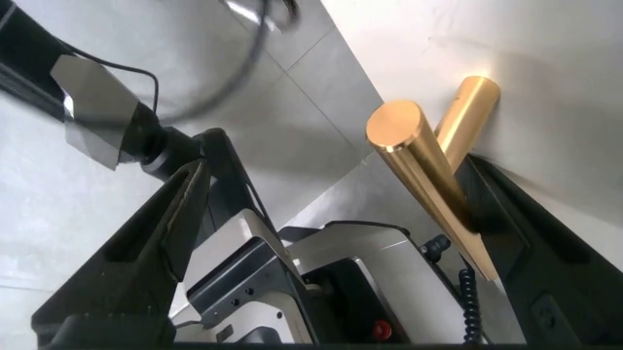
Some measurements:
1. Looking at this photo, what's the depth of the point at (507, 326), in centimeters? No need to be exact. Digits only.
61
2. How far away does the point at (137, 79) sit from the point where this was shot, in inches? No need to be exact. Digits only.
23
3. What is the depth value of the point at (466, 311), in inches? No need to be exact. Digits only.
20
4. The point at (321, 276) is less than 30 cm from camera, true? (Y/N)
N
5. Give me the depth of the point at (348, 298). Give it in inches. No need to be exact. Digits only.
22
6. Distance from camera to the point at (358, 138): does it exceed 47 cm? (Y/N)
Y
